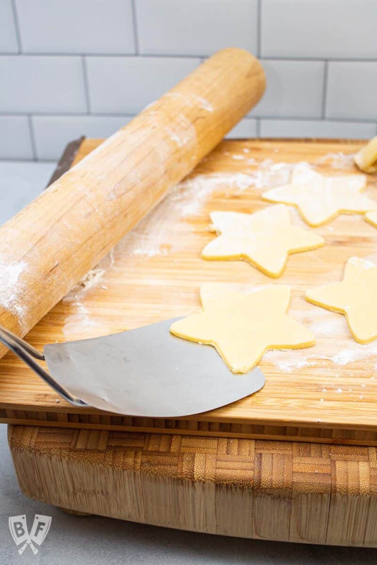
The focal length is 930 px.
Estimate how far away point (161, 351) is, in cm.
53.3
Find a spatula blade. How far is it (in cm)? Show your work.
Location: (149, 373)
Endpoints: (47, 362), (262, 384)
Apparent size = sqrt((262 - 47)**2 + (384 - 362)**2) = 216 px
True size ~ 12.0 cm
Depth = focal length * true size / apparent size = 930 * 12.0 / 216 = 51.7 cm
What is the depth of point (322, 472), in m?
0.500
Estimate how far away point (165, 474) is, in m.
0.508
